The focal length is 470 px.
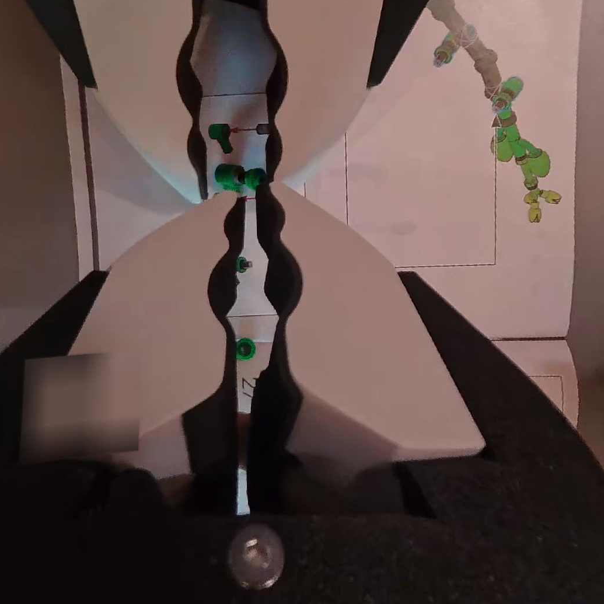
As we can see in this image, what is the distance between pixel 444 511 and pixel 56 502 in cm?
4.7

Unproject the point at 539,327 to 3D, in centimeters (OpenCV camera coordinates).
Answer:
(8.4, 0.6, 18.1)

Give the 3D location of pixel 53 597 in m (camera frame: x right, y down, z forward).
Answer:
(-0.025, 0.028, 0.049)

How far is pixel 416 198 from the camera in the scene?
0.543 ft

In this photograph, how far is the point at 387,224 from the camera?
0.550 feet

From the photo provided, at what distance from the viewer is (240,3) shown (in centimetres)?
14.3

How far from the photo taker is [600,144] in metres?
0.163

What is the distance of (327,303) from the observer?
0.089m

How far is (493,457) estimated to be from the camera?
0.069 metres

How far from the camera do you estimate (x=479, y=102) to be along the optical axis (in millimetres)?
157

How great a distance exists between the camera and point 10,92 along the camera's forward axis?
0.148m

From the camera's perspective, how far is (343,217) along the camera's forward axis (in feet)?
0.546

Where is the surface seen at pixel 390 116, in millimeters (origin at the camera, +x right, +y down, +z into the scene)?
(30, -65, 157)
